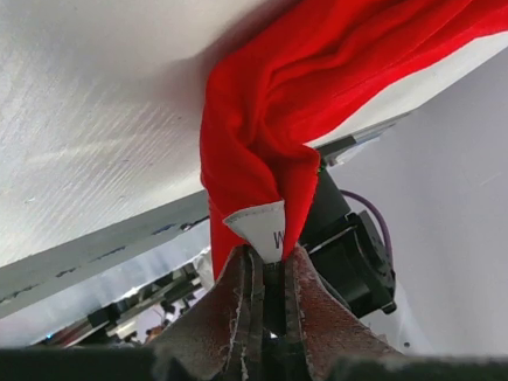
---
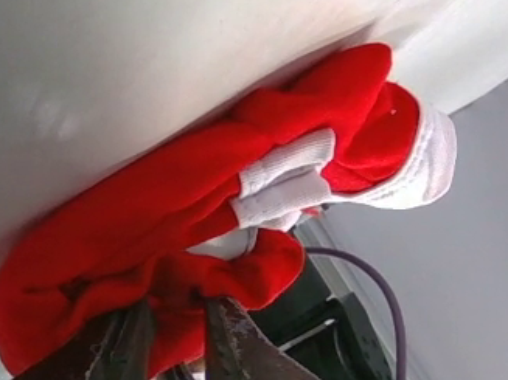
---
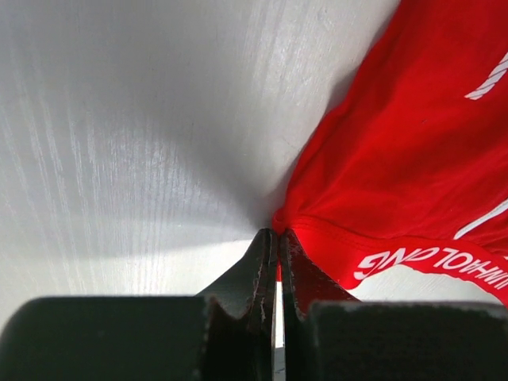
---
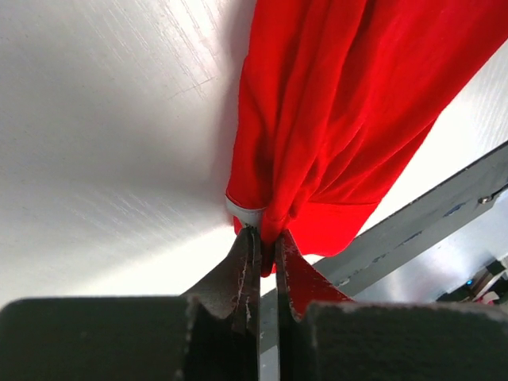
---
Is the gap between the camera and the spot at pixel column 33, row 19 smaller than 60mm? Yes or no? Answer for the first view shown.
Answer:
no
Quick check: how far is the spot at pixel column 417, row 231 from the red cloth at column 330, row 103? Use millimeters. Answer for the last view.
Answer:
247mm
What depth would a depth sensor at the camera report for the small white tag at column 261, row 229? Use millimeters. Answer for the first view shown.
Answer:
130mm
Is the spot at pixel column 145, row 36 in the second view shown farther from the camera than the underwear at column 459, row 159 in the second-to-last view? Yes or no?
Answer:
no
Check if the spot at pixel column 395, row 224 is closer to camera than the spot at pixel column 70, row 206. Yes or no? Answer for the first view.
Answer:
no
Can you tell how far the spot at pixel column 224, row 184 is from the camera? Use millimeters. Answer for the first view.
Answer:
132mm
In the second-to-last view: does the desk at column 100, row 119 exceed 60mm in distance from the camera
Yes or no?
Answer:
yes
